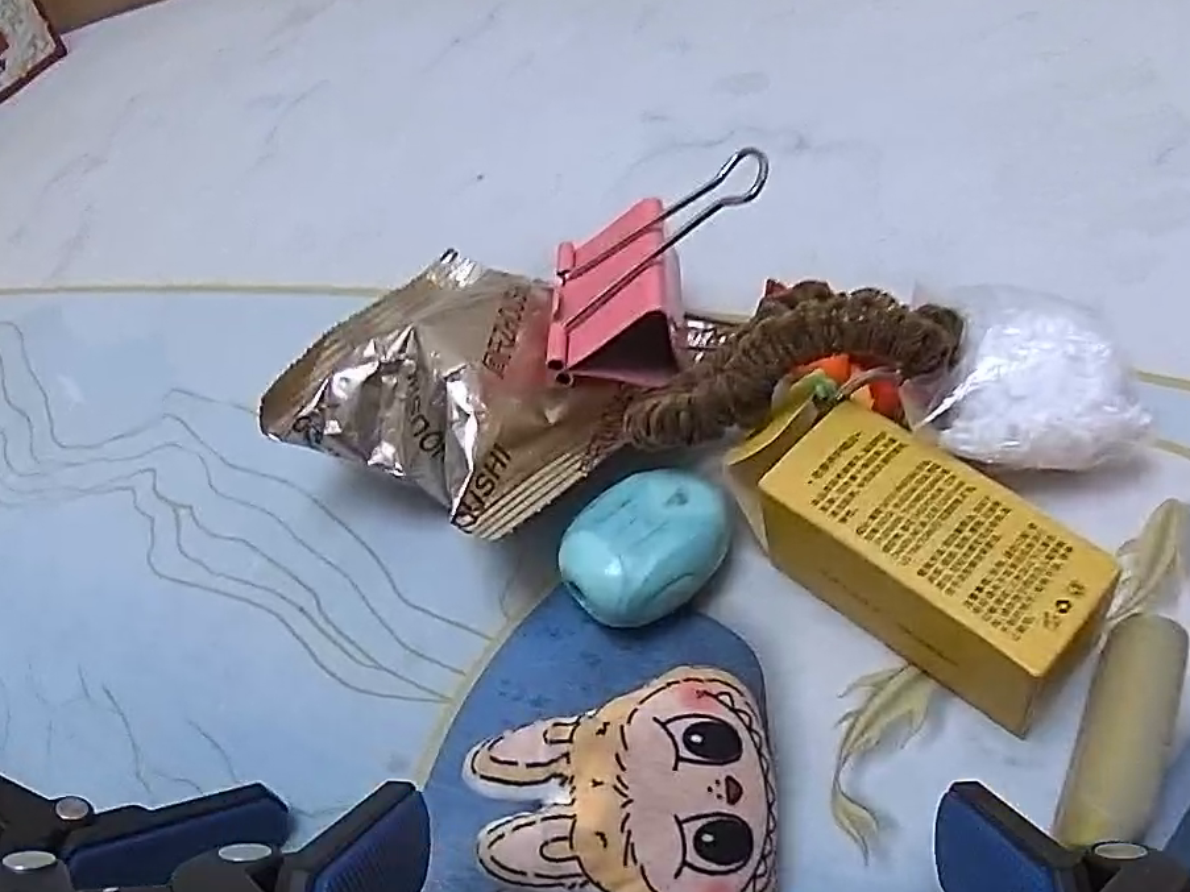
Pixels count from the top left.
A tight bounding box around the yellow block @ [894, 531] must grow to also include the cartoon-face plush doll. Which side edge has to be pushed outward, the left or right one? Answer: left
Passing an item from the spot of the cartoon-face plush doll to the spot of the yellow block @ [894, 531], which image direction does it move: left or right? Answer: right
If the items were listed from top to bottom as they appear in the image, would the yellow block @ [894, 531] come before the cartoon-face plush doll? Answer: yes
